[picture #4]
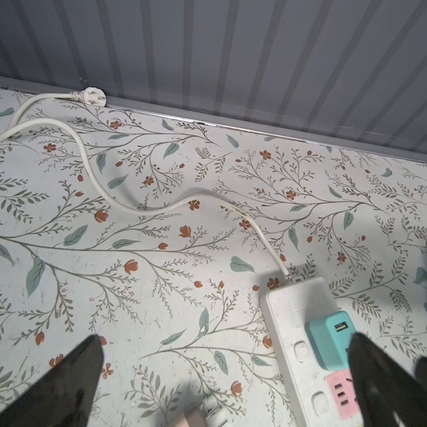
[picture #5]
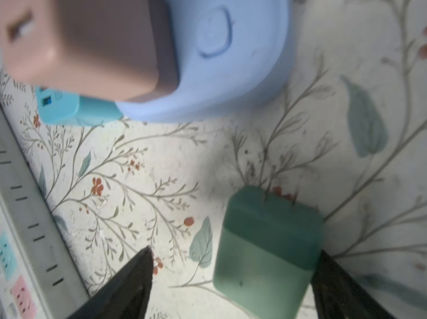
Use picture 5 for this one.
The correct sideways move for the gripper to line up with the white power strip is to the left.
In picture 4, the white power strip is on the right.
